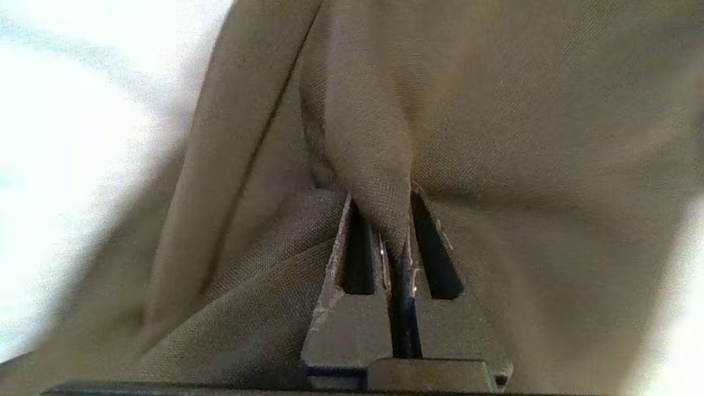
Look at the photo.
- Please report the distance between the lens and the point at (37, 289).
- 165 millimetres
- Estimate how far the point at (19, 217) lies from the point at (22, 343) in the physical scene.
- 60 millimetres
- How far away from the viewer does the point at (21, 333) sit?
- 165 millimetres
